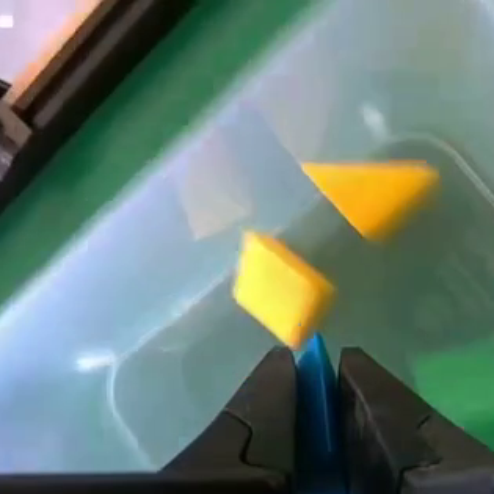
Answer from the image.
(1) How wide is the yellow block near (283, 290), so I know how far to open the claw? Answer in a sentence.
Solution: A gripper closing on the yellow block near (283, 290) needs an opening of about 32 mm.
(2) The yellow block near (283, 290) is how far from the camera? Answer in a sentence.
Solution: The yellow block near (283, 290) sits 161 mm from the camera.
